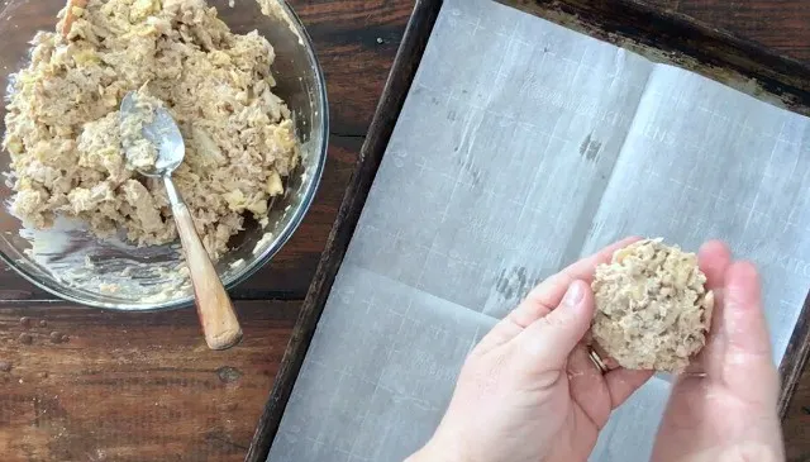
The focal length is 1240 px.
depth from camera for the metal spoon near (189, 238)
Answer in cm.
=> 75.8
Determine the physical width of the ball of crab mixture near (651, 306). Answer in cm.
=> 6.9
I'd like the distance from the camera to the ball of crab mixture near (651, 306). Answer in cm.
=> 72.3
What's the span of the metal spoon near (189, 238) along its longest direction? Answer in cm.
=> 16.4
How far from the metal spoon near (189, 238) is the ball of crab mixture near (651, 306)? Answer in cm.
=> 28.0
